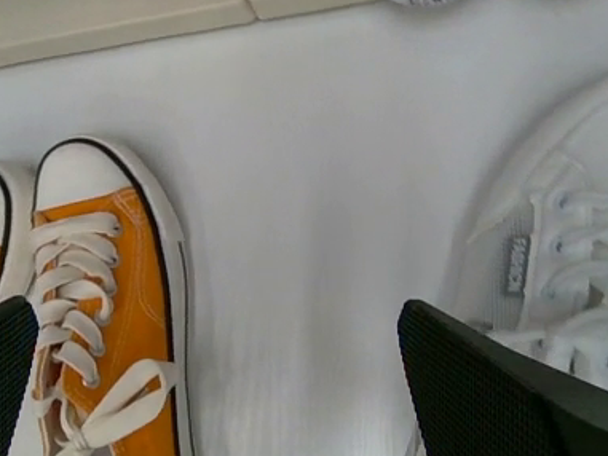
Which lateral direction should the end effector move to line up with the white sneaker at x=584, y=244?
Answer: Right.
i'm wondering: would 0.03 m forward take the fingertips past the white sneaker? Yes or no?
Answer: No.
